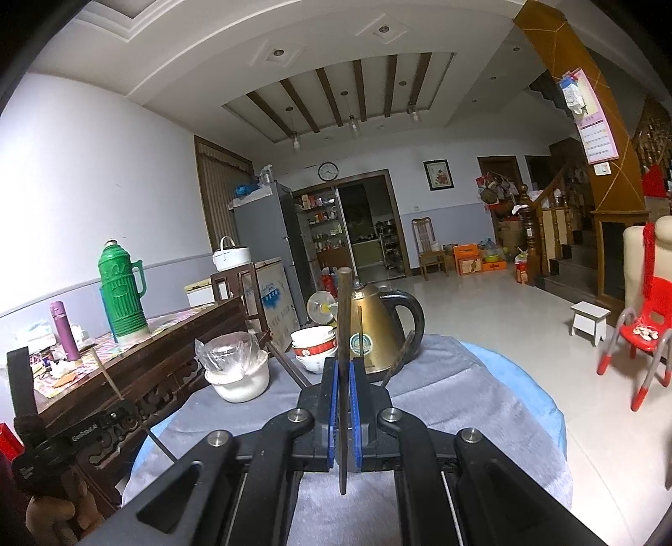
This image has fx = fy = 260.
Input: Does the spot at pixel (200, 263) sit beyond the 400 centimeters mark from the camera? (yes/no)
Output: no
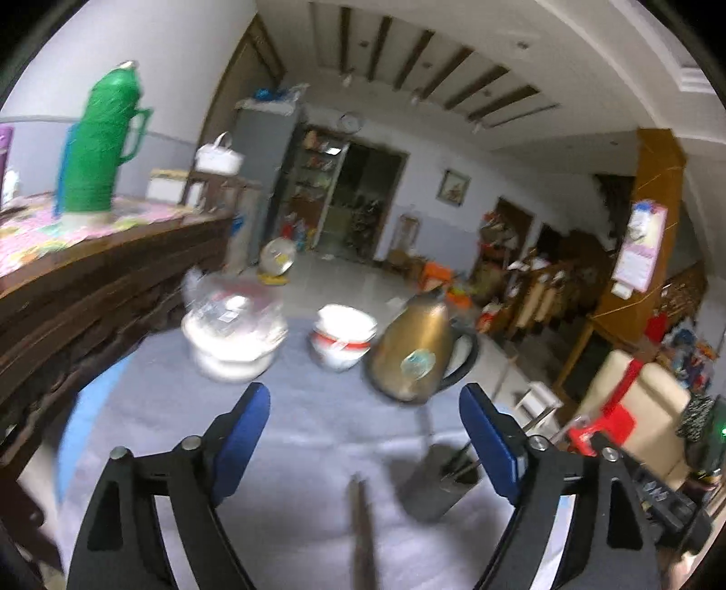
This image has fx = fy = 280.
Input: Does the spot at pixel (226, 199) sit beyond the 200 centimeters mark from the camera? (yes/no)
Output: no
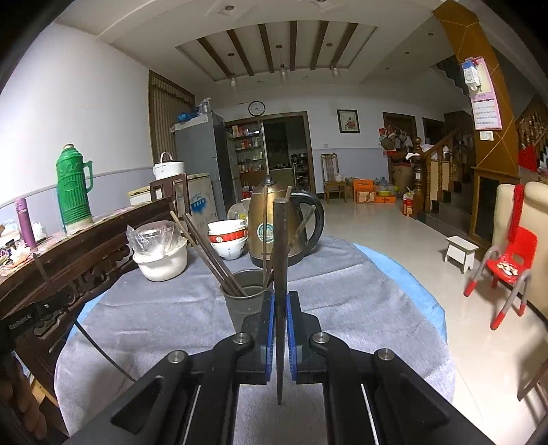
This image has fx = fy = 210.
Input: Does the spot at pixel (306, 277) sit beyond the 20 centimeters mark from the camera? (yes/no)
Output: yes
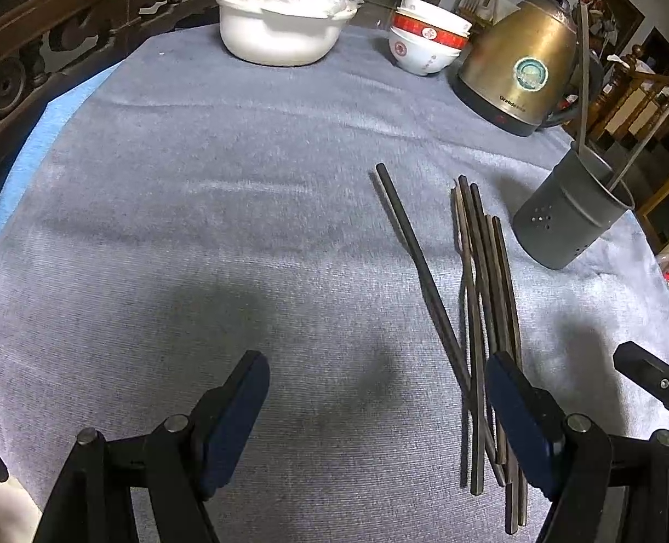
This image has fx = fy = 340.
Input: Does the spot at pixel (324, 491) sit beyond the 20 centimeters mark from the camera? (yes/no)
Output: no
